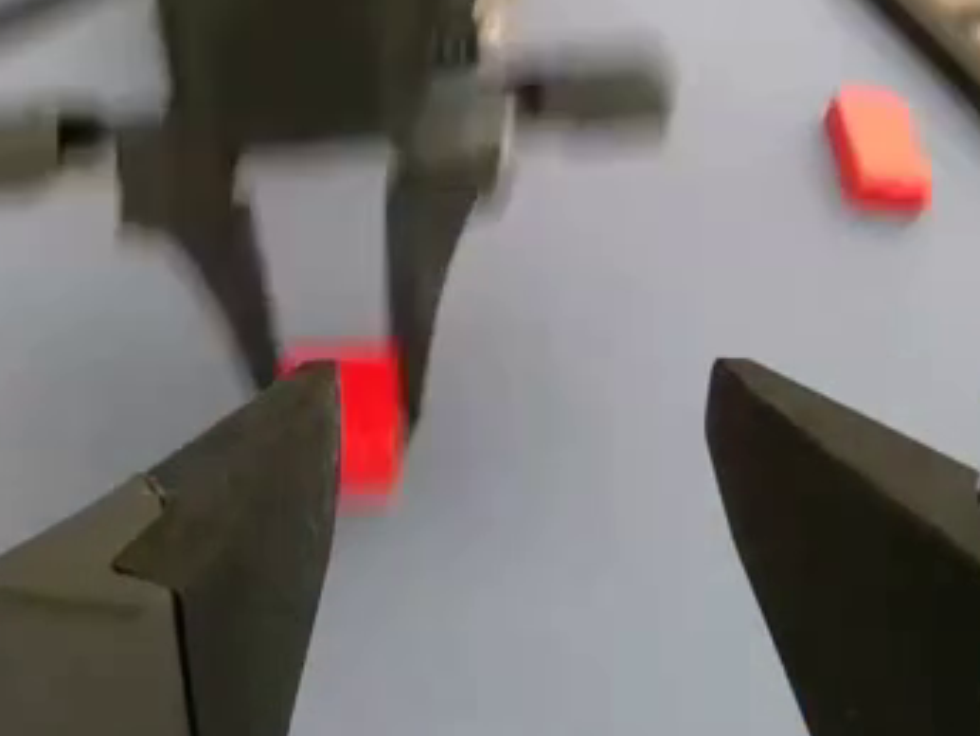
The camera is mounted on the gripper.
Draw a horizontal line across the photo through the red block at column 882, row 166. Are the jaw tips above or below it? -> Below.
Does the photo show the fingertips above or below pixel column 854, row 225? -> Below.
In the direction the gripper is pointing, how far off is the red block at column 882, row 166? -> About 26.3 centimetres.
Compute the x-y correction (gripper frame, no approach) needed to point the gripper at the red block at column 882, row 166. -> Right: 17.0 centimetres, then down: 4.8 centimetres.
